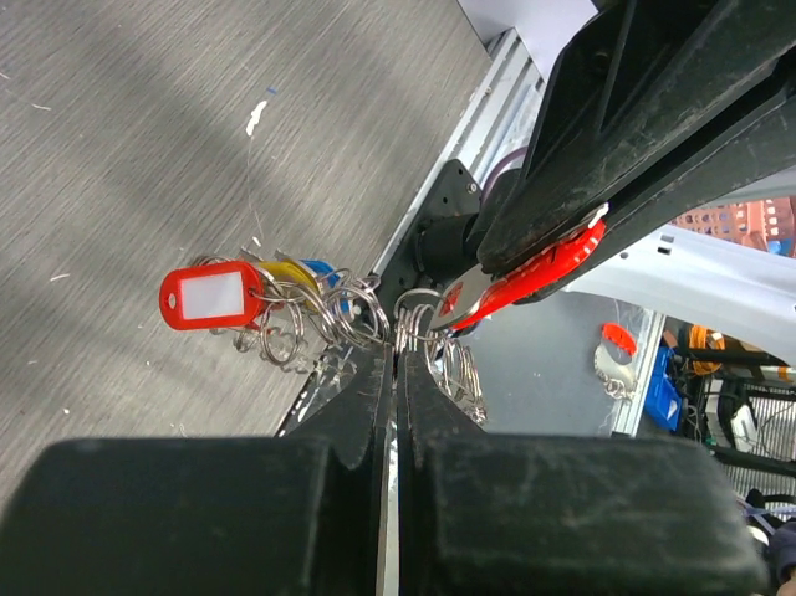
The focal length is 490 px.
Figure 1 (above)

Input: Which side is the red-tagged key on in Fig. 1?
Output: left
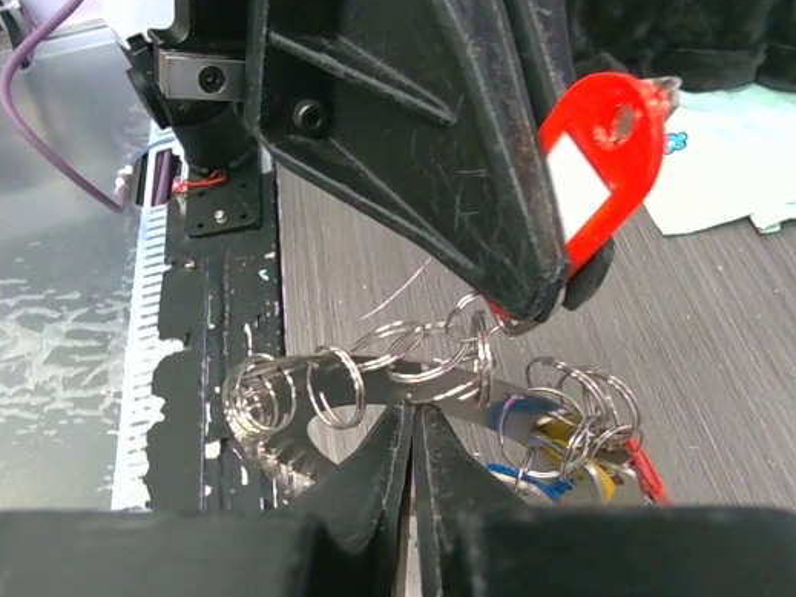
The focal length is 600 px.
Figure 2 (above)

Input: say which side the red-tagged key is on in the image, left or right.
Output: right
